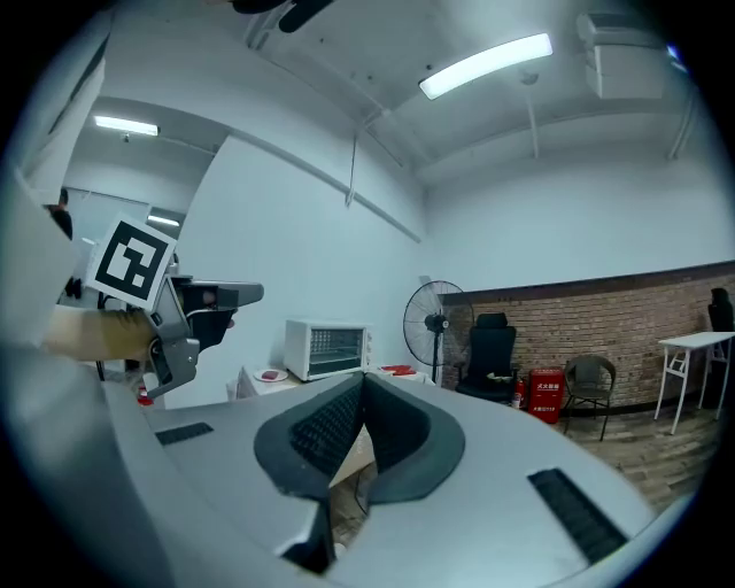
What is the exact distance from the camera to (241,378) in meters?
0.715

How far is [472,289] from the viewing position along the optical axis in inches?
71.89

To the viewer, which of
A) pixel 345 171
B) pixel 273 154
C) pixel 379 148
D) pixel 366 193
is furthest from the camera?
pixel 379 148

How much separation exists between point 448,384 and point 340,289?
71.51 inches

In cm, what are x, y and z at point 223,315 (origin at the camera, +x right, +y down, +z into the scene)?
(-17.6, 3.0, 17.4)

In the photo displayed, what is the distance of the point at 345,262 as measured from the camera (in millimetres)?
1350

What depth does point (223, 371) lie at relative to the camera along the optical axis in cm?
70.0

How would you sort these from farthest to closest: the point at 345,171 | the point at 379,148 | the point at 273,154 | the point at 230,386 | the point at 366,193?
the point at 379,148 → the point at 366,193 → the point at 345,171 → the point at 273,154 → the point at 230,386

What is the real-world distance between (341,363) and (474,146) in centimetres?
266.1

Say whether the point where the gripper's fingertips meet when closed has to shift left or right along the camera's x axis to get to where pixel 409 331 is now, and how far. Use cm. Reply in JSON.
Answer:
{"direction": "right", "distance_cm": 35.8}

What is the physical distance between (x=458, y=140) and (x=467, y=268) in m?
1.681

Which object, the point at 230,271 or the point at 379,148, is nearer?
the point at 230,271

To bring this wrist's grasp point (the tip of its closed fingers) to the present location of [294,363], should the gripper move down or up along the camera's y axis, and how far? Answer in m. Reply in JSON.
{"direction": "down", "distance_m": 0.290}

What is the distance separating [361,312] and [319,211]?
0.863 meters

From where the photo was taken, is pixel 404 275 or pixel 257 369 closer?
pixel 257 369

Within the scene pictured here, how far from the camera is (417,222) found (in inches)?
85.03

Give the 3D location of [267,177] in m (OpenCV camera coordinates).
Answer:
(-0.658, -0.744, 0.921)

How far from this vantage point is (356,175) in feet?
4.689

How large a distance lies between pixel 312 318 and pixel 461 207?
2265mm

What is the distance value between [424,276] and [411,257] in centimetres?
28.7

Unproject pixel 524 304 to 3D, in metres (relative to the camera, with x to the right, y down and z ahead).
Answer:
(1.703, 0.152, 1.503)

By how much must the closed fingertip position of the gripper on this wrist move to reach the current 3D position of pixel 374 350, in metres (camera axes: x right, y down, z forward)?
(0.073, 0.488, 1.407)

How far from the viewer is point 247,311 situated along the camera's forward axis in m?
0.834

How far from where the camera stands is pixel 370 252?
1561mm

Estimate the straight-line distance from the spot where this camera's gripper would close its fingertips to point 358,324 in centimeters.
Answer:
79.7

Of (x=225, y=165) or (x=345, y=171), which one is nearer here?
(x=225, y=165)

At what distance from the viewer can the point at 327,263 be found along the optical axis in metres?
1.232
